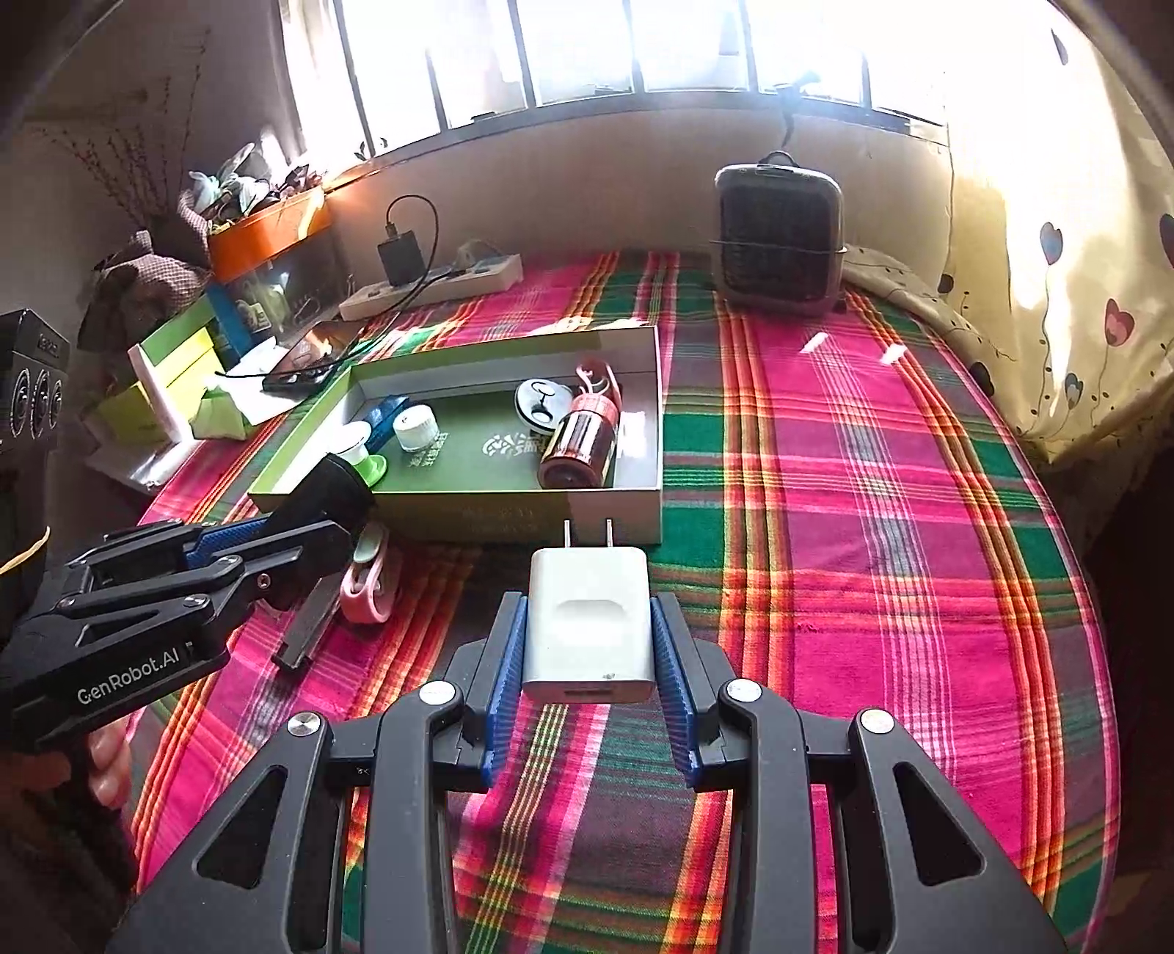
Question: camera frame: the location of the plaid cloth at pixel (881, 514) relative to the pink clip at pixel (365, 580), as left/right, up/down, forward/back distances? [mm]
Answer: right by 250 mm; up by 30 mm; forward by 1 mm

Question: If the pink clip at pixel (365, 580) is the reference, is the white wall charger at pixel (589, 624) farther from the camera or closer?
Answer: closer

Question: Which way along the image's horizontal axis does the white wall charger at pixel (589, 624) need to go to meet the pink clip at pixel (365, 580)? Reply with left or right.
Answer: left

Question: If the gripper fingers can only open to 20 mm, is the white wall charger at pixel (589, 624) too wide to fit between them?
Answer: yes

